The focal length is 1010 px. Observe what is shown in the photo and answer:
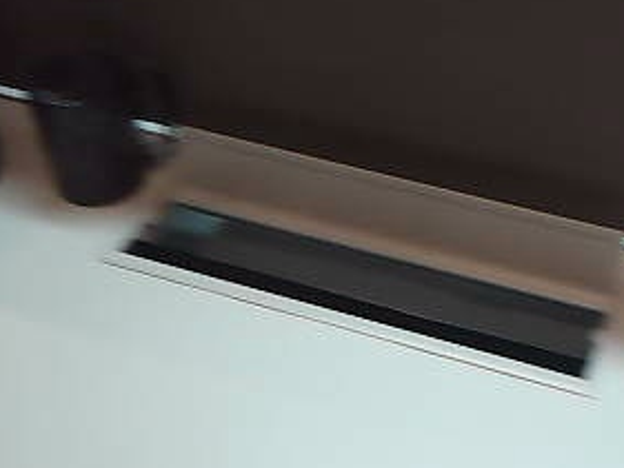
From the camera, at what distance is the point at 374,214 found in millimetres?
793

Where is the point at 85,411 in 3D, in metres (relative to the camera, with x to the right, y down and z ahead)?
(-0.150, 0.119, 0.685)

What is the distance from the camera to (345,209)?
802 millimetres

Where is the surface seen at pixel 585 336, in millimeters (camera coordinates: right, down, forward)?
(197, 73, 711)

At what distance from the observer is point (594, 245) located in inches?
28.45

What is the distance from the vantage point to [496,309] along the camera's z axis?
2.414 ft

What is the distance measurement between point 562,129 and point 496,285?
12.7 cm

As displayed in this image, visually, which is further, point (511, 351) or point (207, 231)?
point (207, 231)

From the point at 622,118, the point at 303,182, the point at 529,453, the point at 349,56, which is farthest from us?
the point at 303,182

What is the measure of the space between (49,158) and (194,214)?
123 millimetres

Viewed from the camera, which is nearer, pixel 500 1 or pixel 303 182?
pixel 500 1

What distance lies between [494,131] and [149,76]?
0.278 meters

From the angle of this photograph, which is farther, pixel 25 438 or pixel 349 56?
pixel 349 56

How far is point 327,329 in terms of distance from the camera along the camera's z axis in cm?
72.9

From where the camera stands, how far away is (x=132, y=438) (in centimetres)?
66.6

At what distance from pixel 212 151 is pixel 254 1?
13.5 centimetres

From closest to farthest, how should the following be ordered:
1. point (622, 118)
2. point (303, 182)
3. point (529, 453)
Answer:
point (529, 453) < point (622, 118) < point (303, 182)

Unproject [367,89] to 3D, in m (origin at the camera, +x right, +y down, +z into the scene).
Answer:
(0.042, -0.107, 0.762)

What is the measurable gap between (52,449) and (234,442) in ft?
0.380

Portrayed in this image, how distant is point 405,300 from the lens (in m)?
0.747

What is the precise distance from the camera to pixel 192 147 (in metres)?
0.838

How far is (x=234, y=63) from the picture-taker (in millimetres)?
798

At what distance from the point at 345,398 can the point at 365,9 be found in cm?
26.9
